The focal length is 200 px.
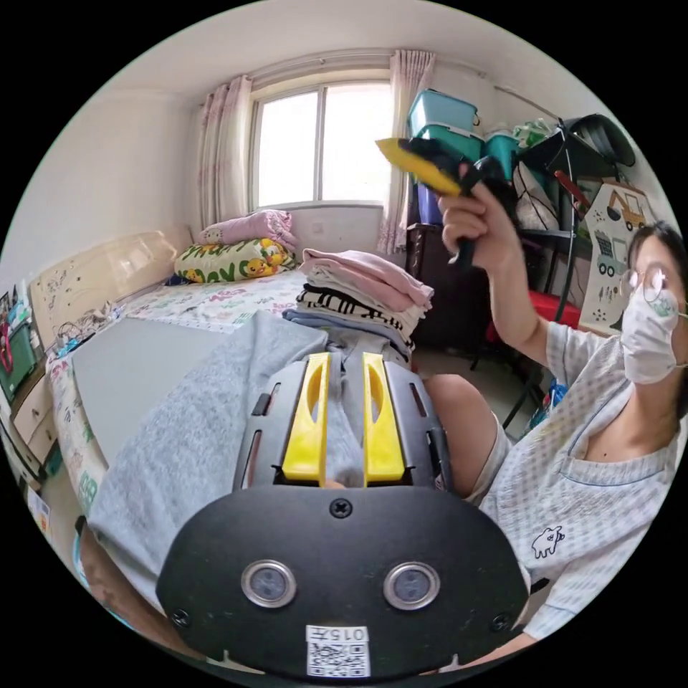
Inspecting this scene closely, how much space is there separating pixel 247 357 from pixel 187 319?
56.9cm

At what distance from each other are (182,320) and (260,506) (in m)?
0.950

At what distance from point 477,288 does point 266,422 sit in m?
1.389

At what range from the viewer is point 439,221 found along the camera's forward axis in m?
0.981

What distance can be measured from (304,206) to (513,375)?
7.653 ft

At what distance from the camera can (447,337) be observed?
132.0 centimetres

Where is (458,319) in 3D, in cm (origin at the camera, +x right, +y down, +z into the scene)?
(75.3, -20.8, 122.4)

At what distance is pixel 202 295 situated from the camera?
1.016 m

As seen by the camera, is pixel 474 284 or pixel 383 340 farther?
pixel 474 284

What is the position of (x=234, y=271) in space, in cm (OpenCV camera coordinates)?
(-82.9, -58.5, 129.0)

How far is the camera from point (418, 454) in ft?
0.216

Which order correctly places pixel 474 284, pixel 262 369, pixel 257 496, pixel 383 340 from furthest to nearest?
pixel 474 284 > pixel 383 340 > pixel 262 369 > pixel 257 496

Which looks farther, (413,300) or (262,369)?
(413,300)

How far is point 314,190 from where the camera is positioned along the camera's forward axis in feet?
5.344

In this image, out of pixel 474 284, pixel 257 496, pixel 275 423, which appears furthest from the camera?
pixel 474 284

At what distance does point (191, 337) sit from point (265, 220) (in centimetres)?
120.4

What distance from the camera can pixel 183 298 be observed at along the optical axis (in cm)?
101.7

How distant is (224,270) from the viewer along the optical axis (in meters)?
1.295

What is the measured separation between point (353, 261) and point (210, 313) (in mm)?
640

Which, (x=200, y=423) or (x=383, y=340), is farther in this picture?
(x=383, y=340)

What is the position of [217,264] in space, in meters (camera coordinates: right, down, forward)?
(-1.007, -0.671, 1.295)

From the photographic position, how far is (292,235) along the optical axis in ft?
5.317

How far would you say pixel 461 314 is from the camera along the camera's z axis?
3.934 feet
